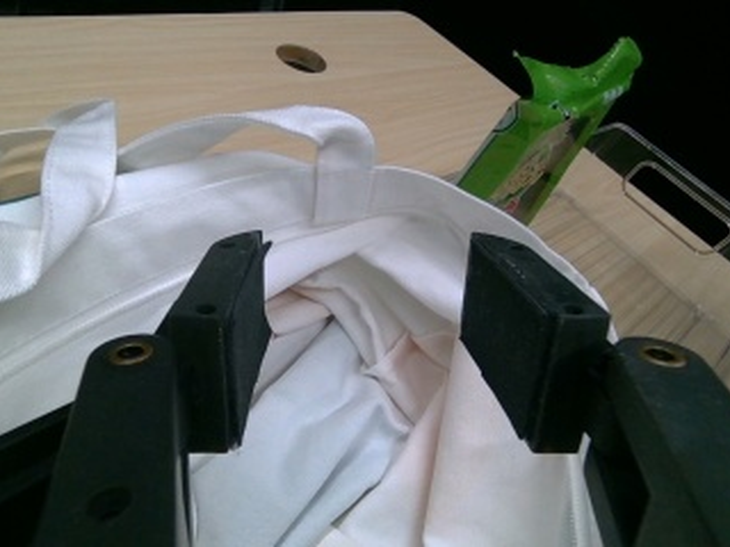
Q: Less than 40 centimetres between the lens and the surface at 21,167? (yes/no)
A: yes
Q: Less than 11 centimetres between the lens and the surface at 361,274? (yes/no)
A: no
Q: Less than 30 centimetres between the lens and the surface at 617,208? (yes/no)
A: no
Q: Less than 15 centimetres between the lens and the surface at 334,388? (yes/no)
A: no
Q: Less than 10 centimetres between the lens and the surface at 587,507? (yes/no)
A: no
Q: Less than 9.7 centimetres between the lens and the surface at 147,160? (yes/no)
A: no
